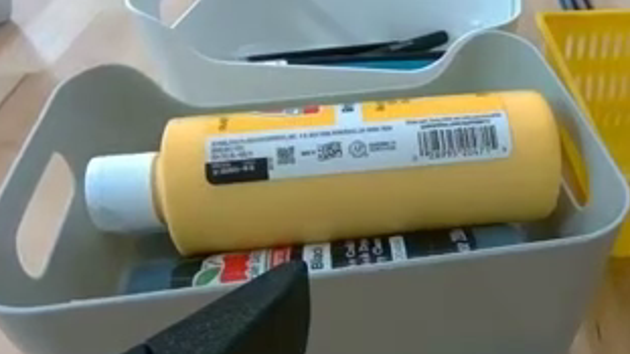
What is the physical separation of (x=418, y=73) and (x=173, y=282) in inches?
5.64

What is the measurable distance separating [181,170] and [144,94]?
8.9cm

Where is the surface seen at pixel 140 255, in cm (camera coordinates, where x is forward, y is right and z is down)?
(26.5, -6.4, 3.0)

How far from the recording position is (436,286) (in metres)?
0.187

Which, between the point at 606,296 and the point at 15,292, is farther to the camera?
the point at 606,296

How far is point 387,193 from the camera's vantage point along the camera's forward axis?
22.1 cm

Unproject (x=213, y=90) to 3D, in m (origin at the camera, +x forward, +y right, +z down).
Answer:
(0.349, -0.050, -0.045)

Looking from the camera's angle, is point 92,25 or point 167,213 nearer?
point 167,213

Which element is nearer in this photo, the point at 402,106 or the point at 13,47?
the point at 402,106

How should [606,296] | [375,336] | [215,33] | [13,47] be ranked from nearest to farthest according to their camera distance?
[375,336]
[606,296]
[215,33]
[13,47]

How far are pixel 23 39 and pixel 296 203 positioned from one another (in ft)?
1.187

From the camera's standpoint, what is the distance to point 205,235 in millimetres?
231

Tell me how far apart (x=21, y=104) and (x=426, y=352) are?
32.7 cm

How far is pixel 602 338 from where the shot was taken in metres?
0.245

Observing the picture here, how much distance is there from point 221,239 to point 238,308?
0.474 ft

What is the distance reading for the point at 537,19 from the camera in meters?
0.344

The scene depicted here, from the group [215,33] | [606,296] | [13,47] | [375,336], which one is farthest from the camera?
[13,47]

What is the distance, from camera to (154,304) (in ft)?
0.601

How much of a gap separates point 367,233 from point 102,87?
132mm

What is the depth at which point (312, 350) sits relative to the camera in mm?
205

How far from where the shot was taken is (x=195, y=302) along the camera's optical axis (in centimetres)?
18.4

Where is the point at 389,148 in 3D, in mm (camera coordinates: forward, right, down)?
(220, 26, -10)

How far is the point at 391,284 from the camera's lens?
18.5 centimetres
